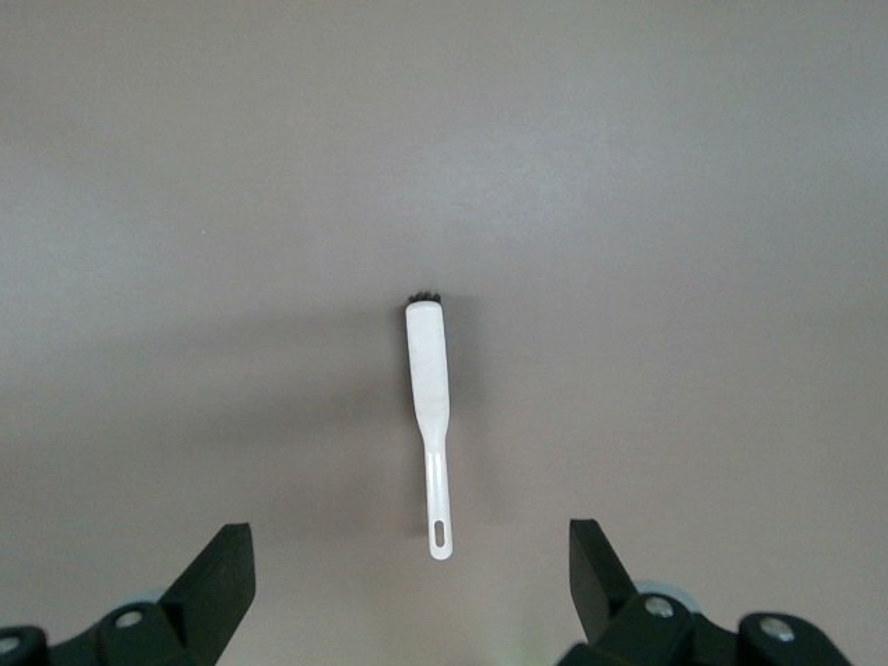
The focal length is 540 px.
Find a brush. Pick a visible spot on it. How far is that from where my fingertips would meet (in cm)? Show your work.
Where the fingertips would meet: at (412, 530), depth ≈ 16.4 cm
Brush: at (430, 396), depth ≈ 58.6 cm
Forward = object depth - fingertip depth = 58.6 - 16.4 = 42.2 cm
Right of the fingertips ≈ -0.7 cm
Down from the fingertips ≈ 0.7 cm
Distance = √(forward² + right² + down²) = √(42.2² + (-0.7)² + 0.7²) = 42.2 cm
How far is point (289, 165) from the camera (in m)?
0.579
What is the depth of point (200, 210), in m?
0.587
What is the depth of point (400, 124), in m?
0.572
